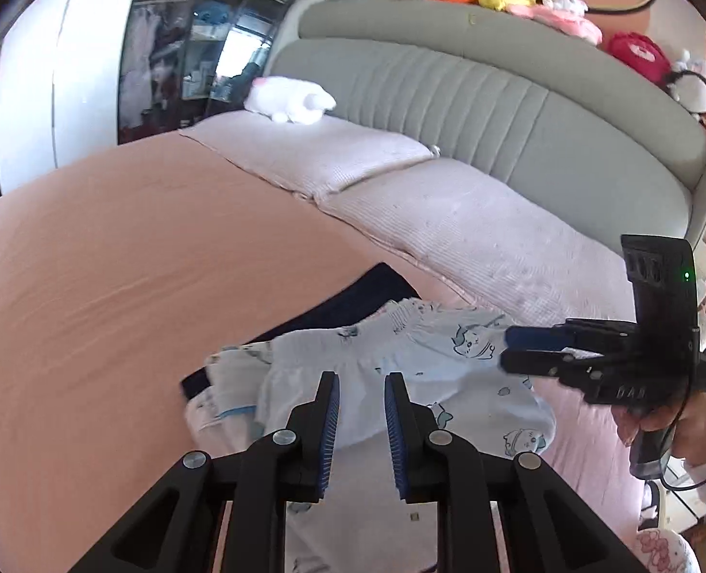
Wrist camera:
Is the spot at [584, 477] farther from the camera than the spot at [568, 265]? Return JSON. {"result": false}
depth from camera for the spot at [593, 330]
(in cm) Return JSON. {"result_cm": 18.2}
Not the pixel distance, the real one: how far is the spot at [568, 265] from the spot at [584, 477], in cm? Return JSON. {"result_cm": 33.1}
